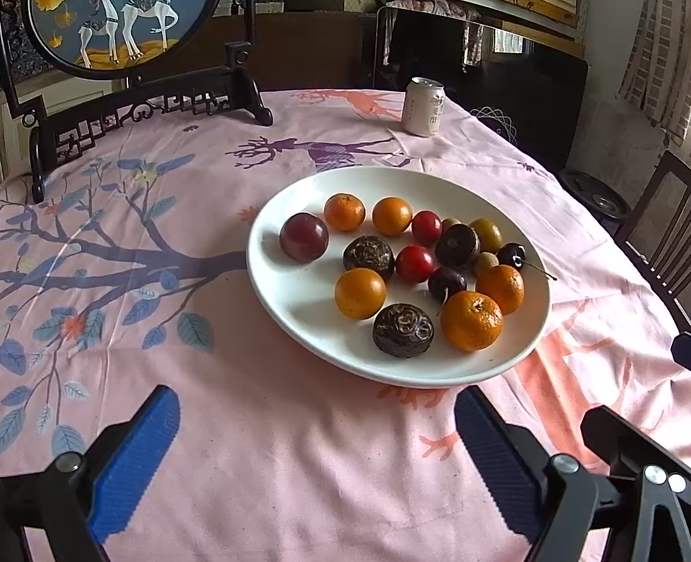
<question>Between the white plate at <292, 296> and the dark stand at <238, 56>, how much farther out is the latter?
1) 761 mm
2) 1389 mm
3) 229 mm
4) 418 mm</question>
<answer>3) 229 mm</answer>
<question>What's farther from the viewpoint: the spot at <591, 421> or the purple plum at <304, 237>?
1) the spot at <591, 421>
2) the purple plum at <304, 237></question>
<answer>2) the purple plum at <304, 237></answer>
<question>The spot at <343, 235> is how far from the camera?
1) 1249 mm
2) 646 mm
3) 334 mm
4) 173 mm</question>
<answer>3) 334 mm</answer>
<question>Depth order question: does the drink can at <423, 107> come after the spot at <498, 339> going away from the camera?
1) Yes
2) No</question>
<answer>1) Yes</answer>
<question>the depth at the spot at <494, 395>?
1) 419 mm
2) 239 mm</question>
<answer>2) 239 mm</answer>
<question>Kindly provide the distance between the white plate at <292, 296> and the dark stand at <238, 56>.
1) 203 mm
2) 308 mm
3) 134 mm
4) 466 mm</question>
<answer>4) 466 mm</answer>
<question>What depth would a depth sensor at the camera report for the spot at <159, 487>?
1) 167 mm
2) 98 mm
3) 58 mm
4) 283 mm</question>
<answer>1) 167 mm</answer>
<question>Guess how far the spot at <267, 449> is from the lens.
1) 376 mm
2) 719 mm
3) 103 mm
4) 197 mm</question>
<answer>4) 197 mm</answer>
